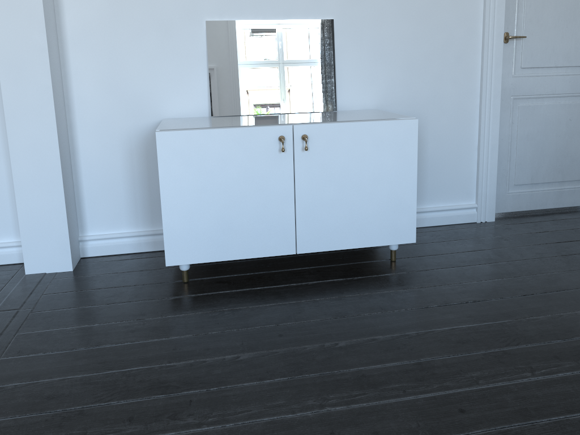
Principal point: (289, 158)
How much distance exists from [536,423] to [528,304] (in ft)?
2.46

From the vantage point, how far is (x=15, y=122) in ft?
7.75

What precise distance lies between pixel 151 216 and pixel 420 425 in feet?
5.99

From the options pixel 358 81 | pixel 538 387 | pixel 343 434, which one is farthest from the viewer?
pixel 358 81

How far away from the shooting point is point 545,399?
58.1 inches

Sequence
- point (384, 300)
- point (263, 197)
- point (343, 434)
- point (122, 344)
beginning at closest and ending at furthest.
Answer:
point (343, 434)
point (122, 344)
point (384, 300)
point (263, 197)

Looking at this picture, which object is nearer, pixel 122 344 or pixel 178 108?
pixel 122 344

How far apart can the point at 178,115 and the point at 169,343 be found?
1.26 m

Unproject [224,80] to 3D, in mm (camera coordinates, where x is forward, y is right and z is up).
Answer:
(2669, -350, 414)

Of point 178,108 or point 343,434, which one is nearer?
point 343,434

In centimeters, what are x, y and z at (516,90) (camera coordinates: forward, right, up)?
(309, 140, 42)

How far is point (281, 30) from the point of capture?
2.70 metres

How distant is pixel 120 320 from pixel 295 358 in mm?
768

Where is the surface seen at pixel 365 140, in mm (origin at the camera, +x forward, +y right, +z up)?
(2318, 351, 80)

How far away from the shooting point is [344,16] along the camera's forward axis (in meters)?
2.76

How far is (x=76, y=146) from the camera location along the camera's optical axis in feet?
8.60

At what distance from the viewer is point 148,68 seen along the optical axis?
262 centimetres

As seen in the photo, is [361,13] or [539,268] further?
[361,13]

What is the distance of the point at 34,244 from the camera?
8.12 feet

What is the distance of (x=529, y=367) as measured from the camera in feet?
5.35

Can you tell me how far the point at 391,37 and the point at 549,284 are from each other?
4.93 feet

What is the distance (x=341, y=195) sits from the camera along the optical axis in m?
2.34

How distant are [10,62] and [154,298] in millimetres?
1275
